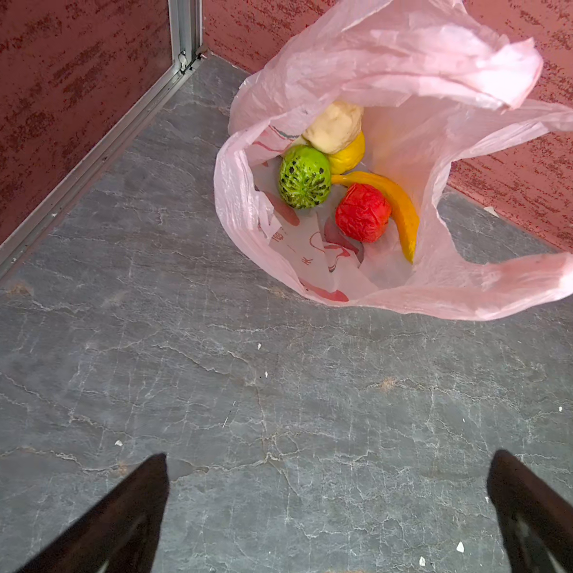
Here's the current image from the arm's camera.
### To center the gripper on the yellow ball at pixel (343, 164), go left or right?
right

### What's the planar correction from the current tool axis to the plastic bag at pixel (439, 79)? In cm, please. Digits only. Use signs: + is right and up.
[3.7, 9.7]

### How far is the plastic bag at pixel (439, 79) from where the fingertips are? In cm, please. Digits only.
11.9

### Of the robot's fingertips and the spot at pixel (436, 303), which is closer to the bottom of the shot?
the robot's fingertips

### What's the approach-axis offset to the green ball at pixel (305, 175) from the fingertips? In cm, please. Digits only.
34.9

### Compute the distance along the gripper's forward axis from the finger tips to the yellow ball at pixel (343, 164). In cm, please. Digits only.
41.9

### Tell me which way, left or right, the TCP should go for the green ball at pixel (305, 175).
left

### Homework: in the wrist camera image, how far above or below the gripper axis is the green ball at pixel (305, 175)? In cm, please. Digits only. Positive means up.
2.4

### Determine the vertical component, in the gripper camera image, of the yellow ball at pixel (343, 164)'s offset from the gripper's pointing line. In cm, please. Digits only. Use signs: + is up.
2.5

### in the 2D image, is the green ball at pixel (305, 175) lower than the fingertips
no

